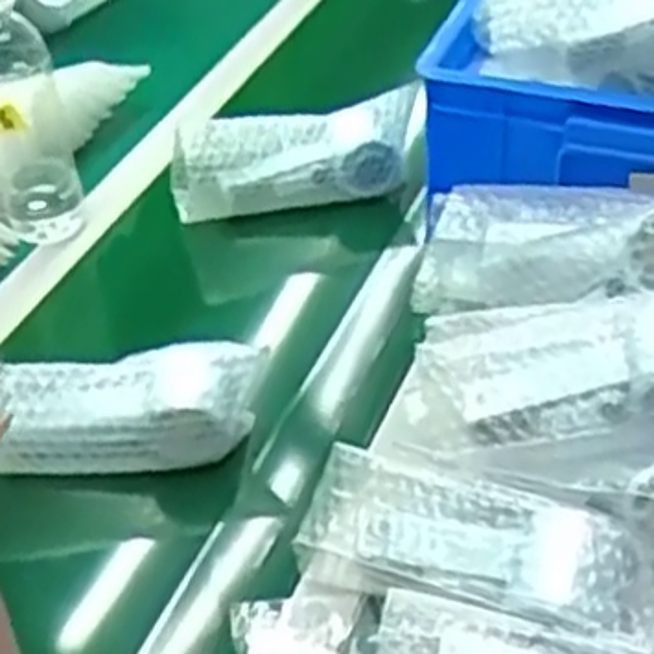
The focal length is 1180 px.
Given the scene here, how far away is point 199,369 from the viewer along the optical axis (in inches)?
29.88

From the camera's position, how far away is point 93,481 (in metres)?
0.797

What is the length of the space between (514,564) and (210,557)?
0.221 meters

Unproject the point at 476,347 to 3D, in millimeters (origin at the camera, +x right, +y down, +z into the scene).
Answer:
(84, 11, 667)

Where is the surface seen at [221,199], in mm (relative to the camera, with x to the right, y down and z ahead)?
(-89, -107, 989)

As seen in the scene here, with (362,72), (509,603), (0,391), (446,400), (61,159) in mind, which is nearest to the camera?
(509,603)

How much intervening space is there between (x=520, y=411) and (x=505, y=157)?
10.77 inches

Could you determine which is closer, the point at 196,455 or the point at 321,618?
the point at 321,618

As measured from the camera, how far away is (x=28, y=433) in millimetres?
746

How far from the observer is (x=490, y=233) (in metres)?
0.814

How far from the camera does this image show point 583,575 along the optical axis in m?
0.598

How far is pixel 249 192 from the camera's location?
3.252 ft

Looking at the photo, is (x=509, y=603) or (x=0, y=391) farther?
(x=0, y=391)

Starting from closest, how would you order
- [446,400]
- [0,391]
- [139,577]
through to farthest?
[446,400]
[0,391]
[139,577]

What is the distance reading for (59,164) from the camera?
3.191ft

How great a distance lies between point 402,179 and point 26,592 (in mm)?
497

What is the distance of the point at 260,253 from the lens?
1.044 m

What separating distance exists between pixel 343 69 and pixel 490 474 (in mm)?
1206

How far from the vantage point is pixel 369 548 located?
0.664 m

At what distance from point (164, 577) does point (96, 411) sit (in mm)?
365

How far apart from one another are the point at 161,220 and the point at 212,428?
0.352m

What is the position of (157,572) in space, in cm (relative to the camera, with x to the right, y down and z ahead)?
(-15.5, 22.3, 107.3)
